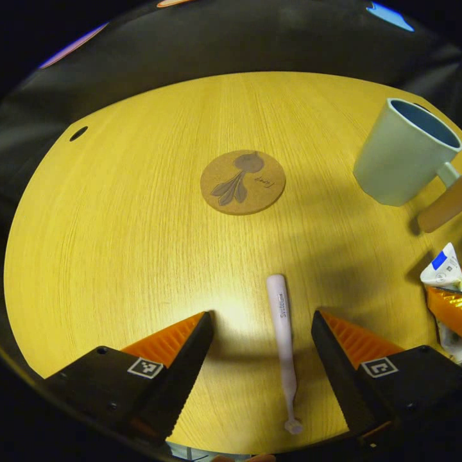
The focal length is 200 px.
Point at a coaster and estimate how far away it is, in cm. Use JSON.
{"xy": [236, 194], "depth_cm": 16.2}
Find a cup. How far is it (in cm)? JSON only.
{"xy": [412, 145], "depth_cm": 9.6}
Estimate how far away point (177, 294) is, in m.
0.136
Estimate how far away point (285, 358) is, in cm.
11.5
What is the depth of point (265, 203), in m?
0.159
